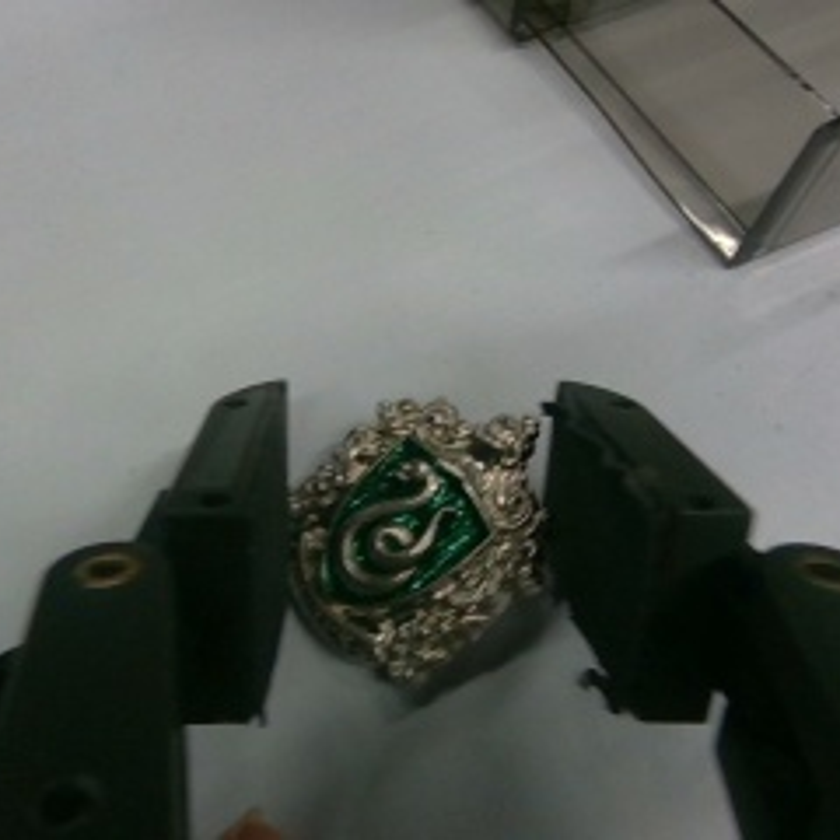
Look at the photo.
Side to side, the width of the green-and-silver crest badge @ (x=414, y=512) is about 3.2 centimetres.
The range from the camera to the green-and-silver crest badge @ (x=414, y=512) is 10.3 centimetres.
